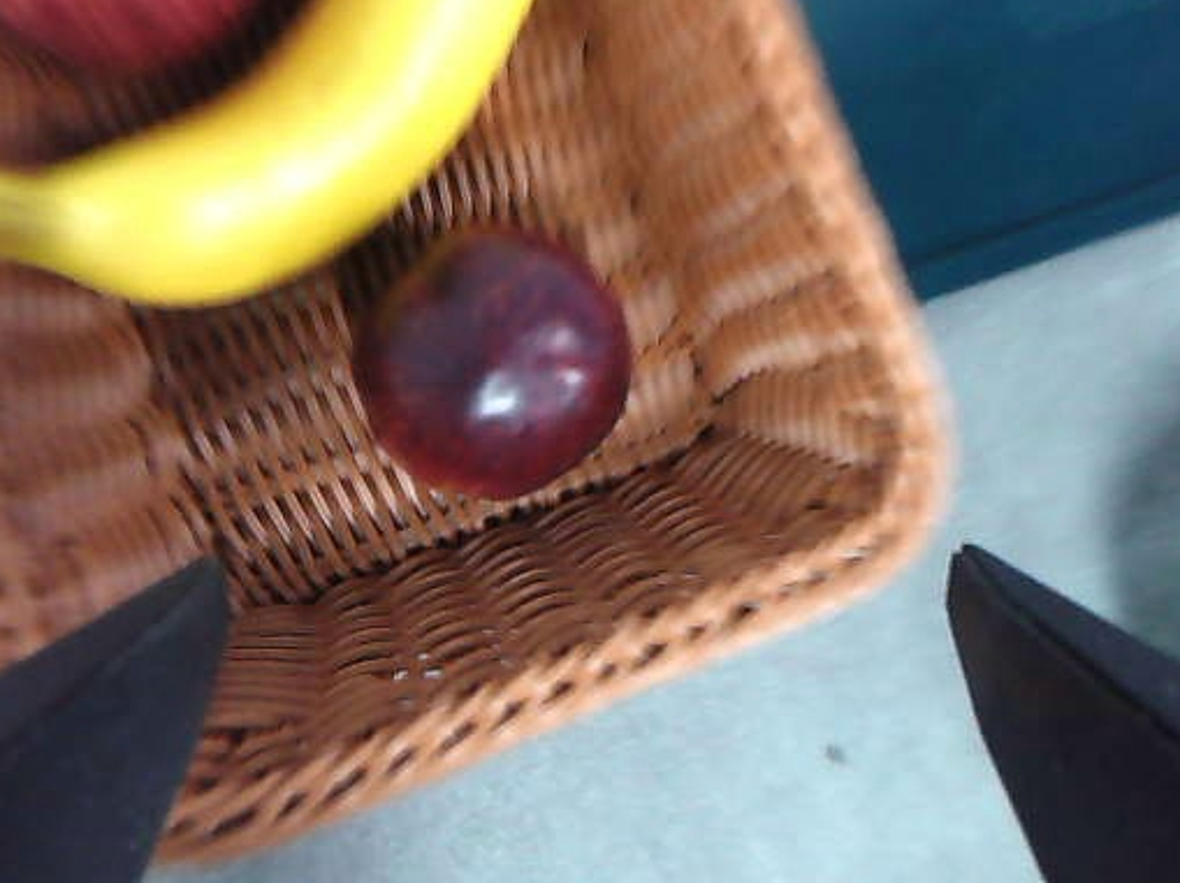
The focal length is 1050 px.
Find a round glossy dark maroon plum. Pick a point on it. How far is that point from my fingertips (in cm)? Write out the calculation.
Where the fingertips would meet: pixel (600, 581), depth ≈ 12.3 cm
Round glossy dark maroon plum: pixel (494, 355), depth ≈ 20.7 cm
Ahead = object depth - fingertip depth = 20.7 - 12.3 = 8.4 cm
Right of the fingertips ≈ -2.0 cm
Down from the fingertips ≈ -2.4 cm
Total distance = √(ahead² + right² + down²) = √(8.4² + (-2.0)² + (-2.4)²) = 9.0 cm
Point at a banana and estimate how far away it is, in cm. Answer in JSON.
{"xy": [212, 205], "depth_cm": 21.5}
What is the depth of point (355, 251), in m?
0.26
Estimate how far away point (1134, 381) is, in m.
0.30
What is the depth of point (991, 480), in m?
0.29
